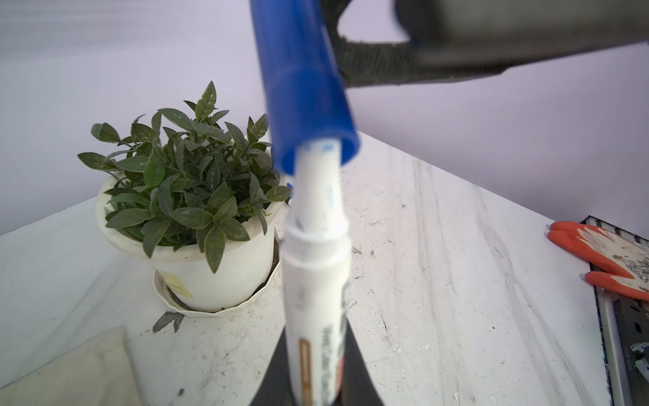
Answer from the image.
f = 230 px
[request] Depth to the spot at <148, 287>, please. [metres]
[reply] Approx. 0.291 metres.
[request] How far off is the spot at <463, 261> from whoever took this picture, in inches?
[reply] Approx. 14.5 inches.
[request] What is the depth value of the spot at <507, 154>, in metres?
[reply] Approx. 0.511 metres.
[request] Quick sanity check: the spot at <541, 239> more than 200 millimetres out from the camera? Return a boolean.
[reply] True
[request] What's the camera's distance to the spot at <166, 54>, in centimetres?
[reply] Approx. 39.2 centimetres.
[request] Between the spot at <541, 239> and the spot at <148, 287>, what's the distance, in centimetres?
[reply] Approx. 64.2 centimetres.
